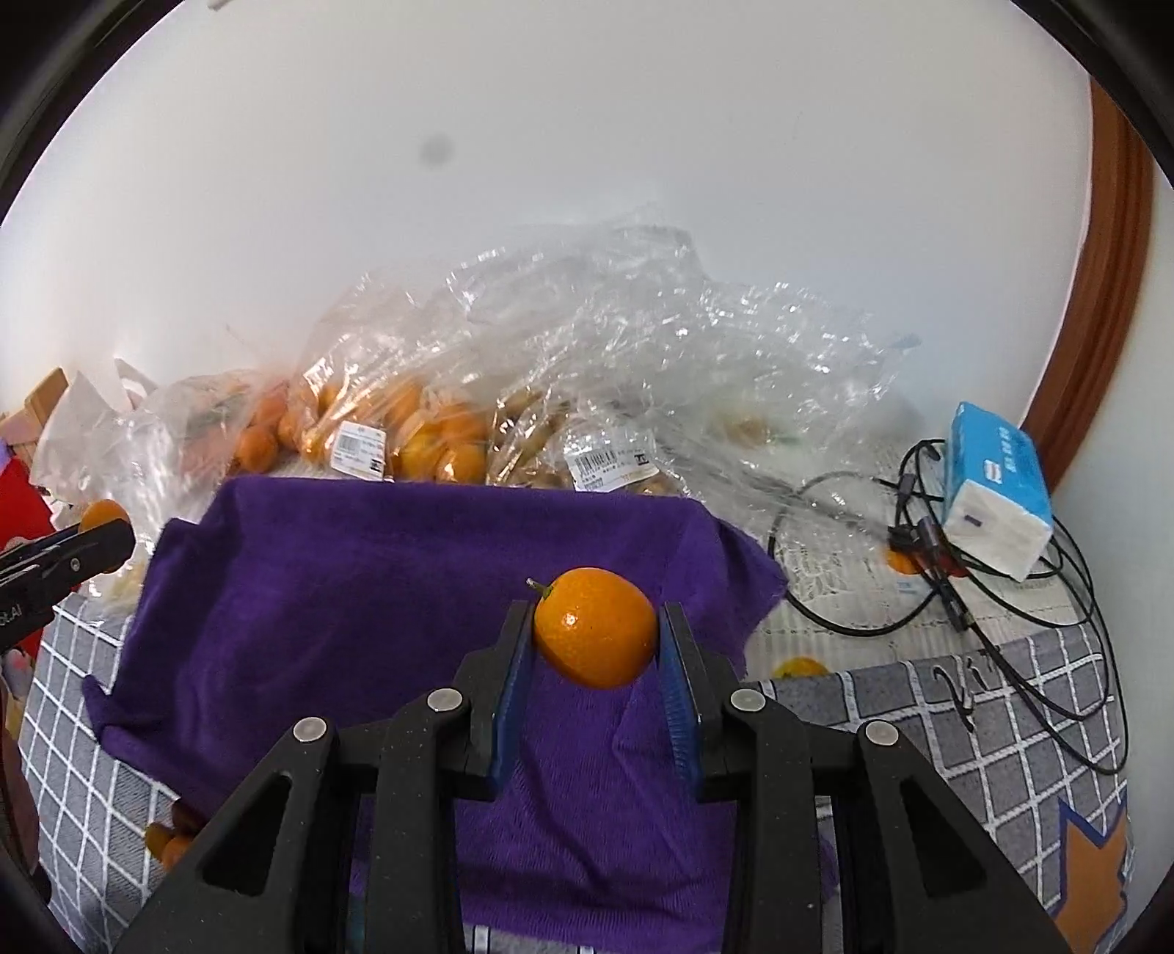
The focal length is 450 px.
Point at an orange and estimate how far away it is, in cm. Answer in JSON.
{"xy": [593, 621], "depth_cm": 10.3}
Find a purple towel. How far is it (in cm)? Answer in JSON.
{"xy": [340, 601], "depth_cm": 22.2}
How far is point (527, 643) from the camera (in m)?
0.096
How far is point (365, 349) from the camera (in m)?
0.295
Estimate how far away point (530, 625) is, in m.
0.103
